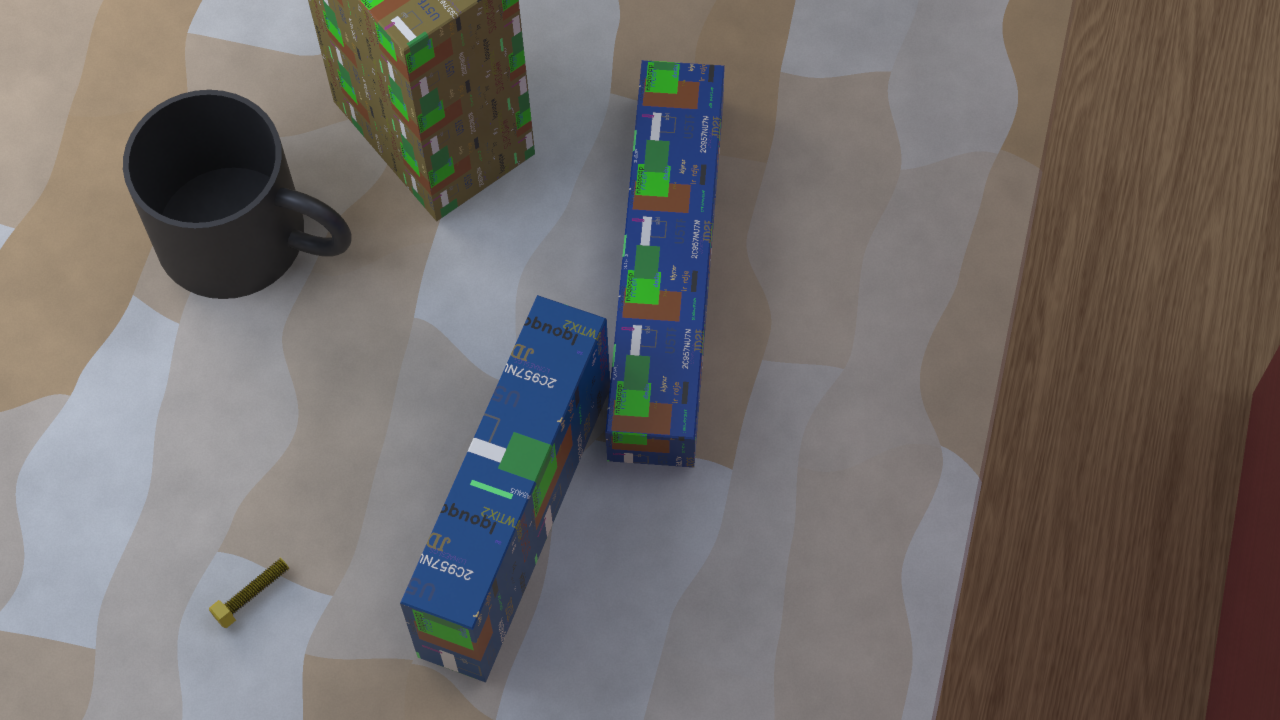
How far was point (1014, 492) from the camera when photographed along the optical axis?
1.841m

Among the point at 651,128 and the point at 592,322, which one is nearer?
the point at 592,322

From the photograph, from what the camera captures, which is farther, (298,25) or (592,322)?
(298,25)

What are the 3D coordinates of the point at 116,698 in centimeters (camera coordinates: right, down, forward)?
(-25.7, 16.6, 114.5)

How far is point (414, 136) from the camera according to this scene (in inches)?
46.49

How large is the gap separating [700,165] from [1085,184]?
810 millimetres

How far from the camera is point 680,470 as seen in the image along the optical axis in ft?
3.911

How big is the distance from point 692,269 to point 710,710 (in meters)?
0.225

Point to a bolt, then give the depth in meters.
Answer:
[246,594], 1.158 meters

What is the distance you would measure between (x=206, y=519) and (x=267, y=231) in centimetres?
15.0

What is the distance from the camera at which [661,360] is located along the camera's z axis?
1176 mm

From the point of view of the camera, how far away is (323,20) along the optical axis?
1193 millimetres

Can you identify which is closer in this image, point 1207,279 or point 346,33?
point 346,33

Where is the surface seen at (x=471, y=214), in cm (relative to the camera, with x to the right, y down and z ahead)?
(-9.1, -7.8, 125.6)

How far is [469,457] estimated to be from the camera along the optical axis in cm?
110.6

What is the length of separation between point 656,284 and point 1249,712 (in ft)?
2.056

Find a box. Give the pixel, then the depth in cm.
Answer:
(666, 266), 119.8 cm

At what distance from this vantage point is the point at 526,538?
1124mm

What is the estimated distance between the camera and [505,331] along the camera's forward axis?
1226 millimetres
